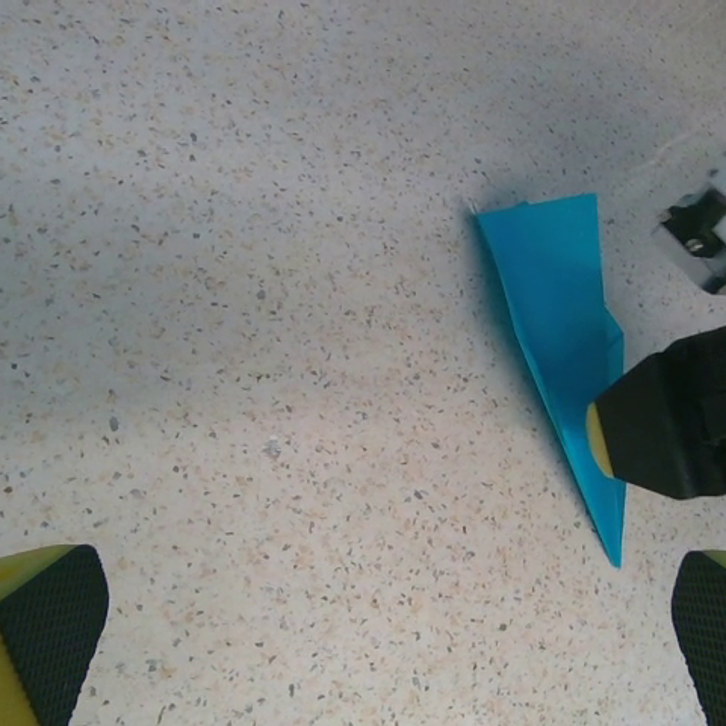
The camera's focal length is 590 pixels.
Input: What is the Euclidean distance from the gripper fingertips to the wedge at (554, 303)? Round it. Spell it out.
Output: Twenty-six centimetres.
